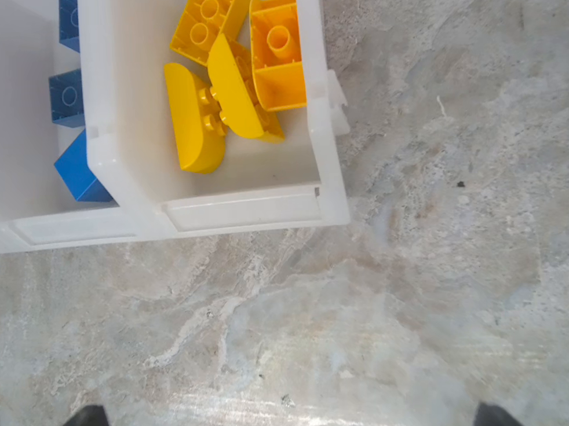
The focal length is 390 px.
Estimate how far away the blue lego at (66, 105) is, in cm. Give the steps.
Actual size ≈ 3.7 cm
Edges: (64, 73), (68, 126)
Size in the image = sqrt((68 - 64)^2 + (126 - 73)^2) = 53 px
Depth = focal length * actual size / size in the image = 390 * 3.7 / 53 = 27.2 cm
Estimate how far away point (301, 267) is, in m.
0.25
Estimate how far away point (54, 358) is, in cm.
31.0
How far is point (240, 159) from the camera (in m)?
0.26
